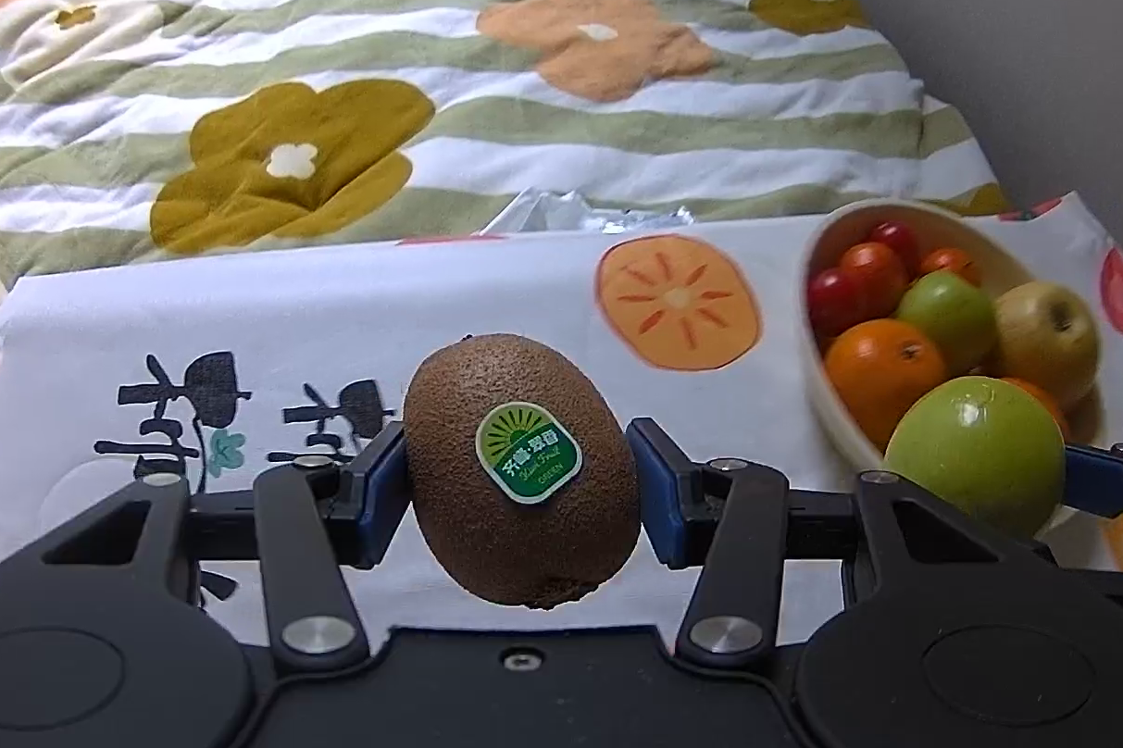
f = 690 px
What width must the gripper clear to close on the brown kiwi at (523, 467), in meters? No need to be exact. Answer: Maybe 0.04 meters.
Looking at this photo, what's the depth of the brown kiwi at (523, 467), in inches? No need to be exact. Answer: Its depth is about 5 inches.
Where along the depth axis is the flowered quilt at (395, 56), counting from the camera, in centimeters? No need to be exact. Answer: Roughly 74 centimeters from the viewpoint.
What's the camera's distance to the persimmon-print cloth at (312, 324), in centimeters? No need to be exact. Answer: Looks like 30 centimeters.
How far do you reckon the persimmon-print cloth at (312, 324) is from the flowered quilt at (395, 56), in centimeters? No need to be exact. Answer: About 52 centimeters, straight-line.
